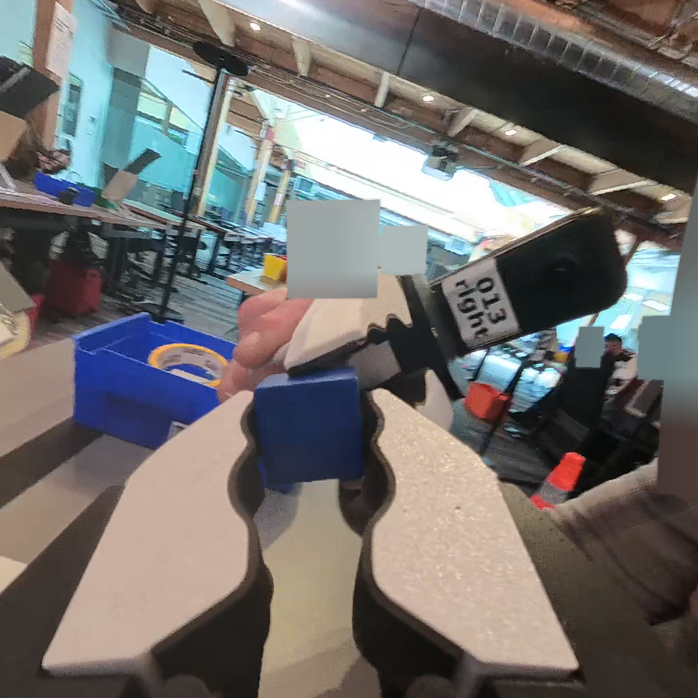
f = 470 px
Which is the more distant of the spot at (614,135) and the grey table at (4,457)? spot at (614,135)
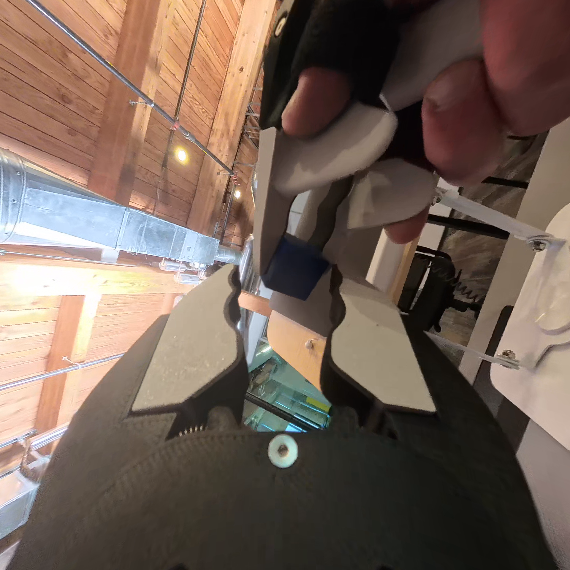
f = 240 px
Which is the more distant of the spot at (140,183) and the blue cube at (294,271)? spot at (140,183)
